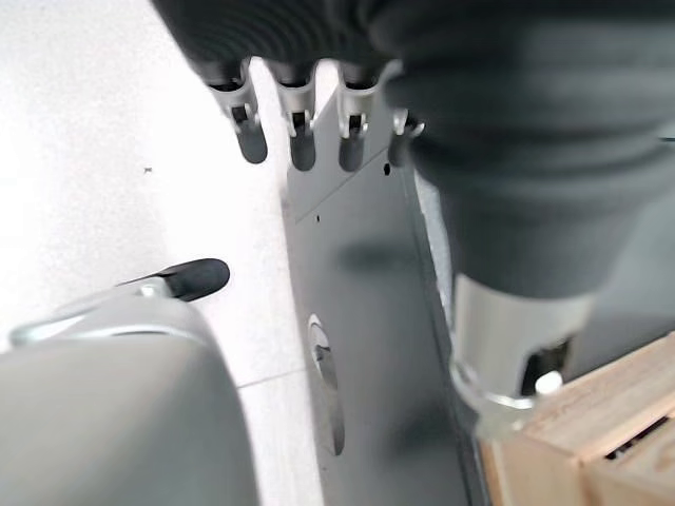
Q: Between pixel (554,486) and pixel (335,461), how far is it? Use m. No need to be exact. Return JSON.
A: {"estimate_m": 0.42}
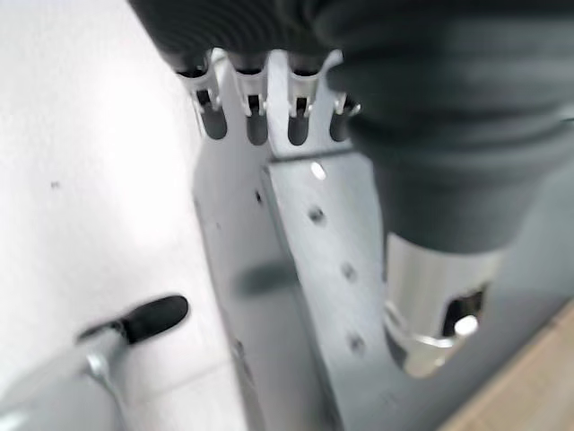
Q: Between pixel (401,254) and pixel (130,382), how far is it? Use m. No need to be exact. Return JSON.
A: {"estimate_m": 0.61}
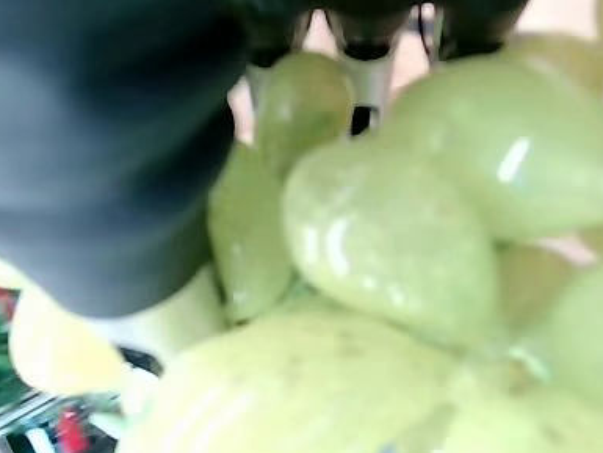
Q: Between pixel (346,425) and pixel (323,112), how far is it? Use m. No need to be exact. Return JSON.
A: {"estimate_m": 0.07}
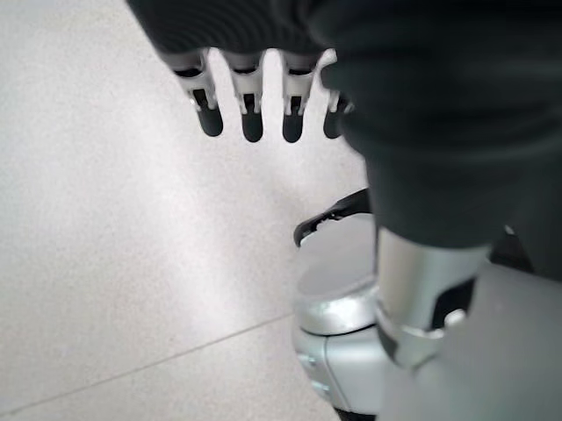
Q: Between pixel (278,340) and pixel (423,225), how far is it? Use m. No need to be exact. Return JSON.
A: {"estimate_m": 0.49}
